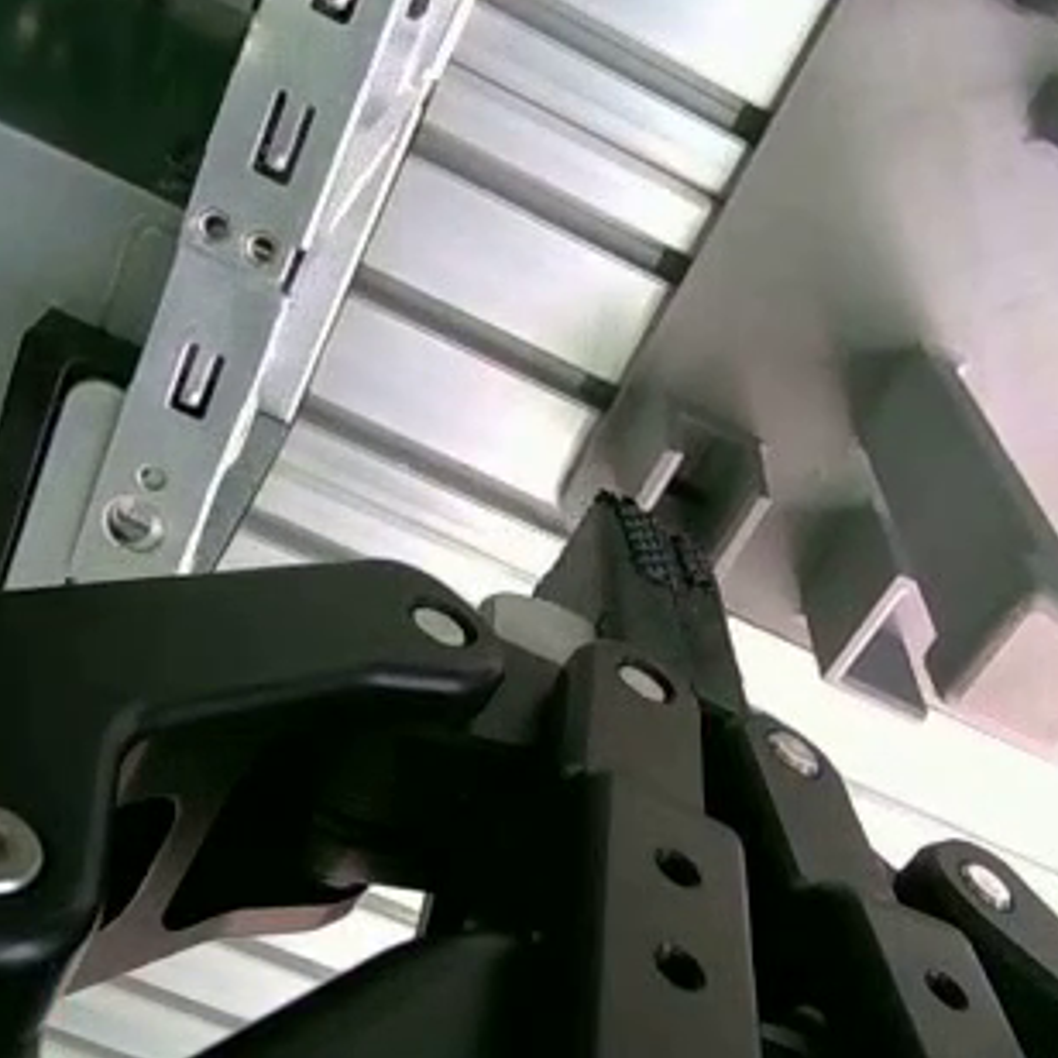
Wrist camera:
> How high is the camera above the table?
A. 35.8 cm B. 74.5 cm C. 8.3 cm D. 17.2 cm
A. 35.8 cm
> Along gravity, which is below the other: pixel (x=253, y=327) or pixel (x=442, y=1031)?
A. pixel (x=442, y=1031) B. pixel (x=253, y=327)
B. pixel (x=253, y=327)
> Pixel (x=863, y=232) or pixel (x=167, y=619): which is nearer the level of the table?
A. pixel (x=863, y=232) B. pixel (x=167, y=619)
A. pixel (x=863, y=232)
